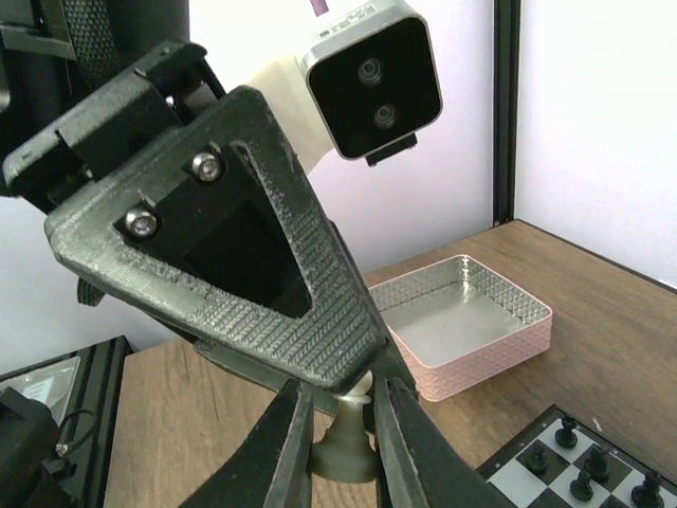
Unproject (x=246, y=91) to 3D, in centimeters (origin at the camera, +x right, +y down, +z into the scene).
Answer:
(-2.4, -4.4, 11.2)

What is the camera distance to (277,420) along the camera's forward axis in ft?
0.234

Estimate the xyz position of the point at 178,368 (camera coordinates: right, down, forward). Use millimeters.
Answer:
(-218, 158, 566)

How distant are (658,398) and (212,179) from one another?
0.484 m

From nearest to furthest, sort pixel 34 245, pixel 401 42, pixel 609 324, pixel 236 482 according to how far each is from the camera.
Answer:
pixel 236 482 → pixel 401 42 → pixel 609 324 → pixel 34 245

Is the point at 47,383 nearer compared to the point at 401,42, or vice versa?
the point at 401,42

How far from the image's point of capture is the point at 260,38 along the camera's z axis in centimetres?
56.2

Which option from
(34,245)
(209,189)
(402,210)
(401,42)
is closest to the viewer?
(209,189)

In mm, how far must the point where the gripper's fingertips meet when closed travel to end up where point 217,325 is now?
34

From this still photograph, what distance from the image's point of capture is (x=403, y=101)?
0.146m

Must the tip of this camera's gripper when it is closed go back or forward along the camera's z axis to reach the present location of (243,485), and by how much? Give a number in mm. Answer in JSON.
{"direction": "back", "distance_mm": 41}

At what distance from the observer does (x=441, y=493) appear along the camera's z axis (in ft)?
0.171

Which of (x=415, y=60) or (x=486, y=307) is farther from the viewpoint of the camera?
(x=486, y=307)

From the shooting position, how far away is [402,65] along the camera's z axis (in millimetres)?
136

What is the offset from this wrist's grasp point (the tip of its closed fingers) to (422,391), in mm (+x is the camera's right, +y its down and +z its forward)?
(92, 114, 352)

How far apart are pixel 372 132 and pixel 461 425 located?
0.358 m

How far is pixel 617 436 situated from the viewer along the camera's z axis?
0.375 m

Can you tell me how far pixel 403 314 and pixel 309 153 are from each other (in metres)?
0.449

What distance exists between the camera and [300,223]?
0.095m

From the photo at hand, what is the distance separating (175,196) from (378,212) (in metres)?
0.653

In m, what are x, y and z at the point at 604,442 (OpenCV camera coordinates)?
(0.233, 0.164, 0.355)

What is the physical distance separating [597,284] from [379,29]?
576 millimetres

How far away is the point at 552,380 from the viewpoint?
442 millimetres

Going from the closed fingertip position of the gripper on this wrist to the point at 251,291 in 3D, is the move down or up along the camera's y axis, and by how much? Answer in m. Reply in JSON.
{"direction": "up", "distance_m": 0.022}

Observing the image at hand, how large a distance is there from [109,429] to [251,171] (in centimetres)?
50.6

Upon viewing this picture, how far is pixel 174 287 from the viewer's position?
0.303ft

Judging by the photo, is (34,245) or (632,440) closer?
(632,440)
